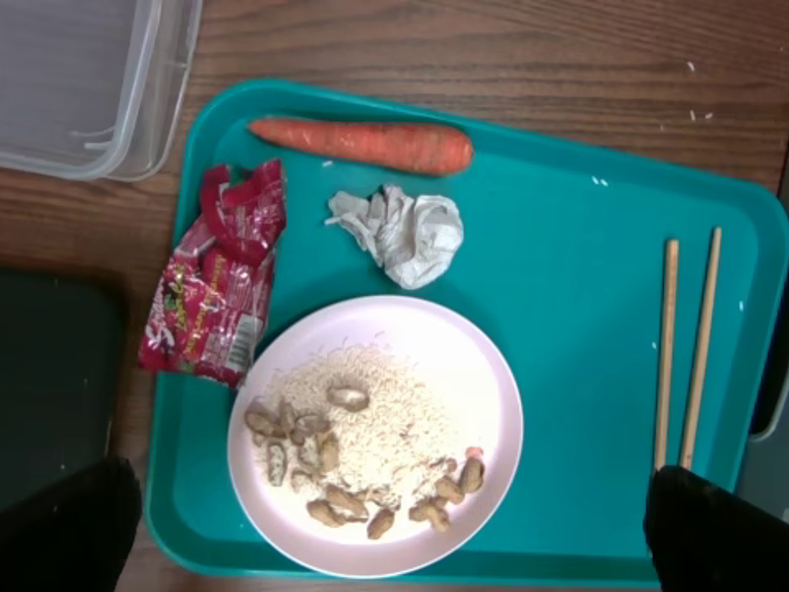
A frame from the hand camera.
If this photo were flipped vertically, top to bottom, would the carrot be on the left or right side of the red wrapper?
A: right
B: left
A
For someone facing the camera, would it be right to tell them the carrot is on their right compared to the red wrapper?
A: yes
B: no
B
